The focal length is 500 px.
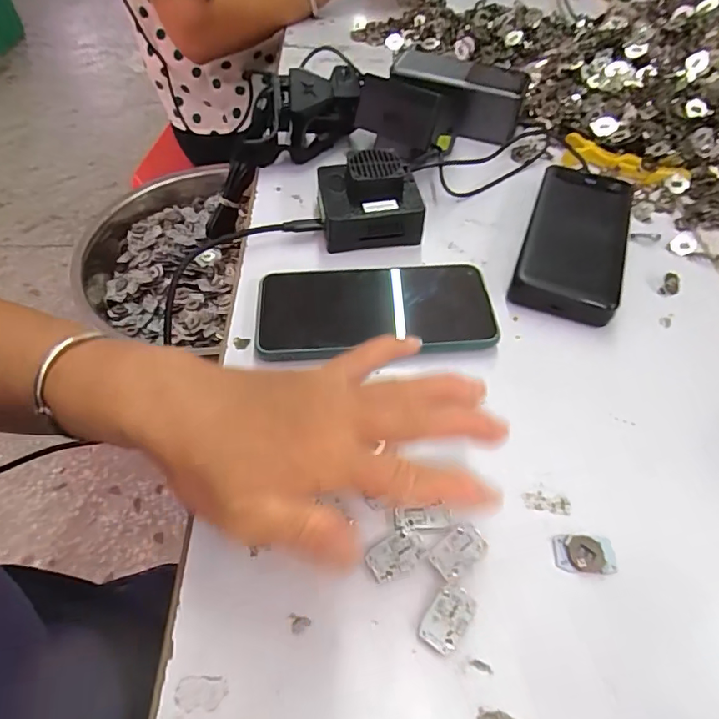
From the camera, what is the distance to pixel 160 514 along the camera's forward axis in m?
1.028

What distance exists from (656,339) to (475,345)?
0.131 metres

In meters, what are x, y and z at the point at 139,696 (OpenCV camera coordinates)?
(-0.097, 0.149, 0.221)

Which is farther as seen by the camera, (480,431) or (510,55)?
(510,55)

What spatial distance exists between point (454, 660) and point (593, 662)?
0.066 metres

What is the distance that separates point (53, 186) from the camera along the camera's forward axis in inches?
64.30

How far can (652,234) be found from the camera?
1.354 ft

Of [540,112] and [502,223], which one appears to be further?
[540,112]

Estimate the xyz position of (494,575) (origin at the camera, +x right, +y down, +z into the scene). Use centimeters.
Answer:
(6.7, 10.8, 25.0)

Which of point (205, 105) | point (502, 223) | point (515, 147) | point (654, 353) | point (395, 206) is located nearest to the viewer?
point (654, 353)

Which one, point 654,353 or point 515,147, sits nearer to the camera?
point 654,353

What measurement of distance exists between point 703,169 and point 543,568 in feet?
1.335

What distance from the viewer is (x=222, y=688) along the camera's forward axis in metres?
0.223

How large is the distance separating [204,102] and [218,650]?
2.633ft

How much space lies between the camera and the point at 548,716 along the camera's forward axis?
219 millimetres

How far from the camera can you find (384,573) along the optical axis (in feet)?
0.816

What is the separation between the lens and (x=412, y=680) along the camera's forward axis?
22.5 centimetres

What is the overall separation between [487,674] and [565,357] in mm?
200

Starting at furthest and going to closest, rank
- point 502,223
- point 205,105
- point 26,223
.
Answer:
point 26,223 → point 205,105 → point 502,223

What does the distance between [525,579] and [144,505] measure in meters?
0.983

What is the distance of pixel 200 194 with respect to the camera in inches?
32.43

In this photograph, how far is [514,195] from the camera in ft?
1.488

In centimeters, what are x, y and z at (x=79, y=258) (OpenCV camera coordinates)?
(-43.2, -15.6, 77.1)
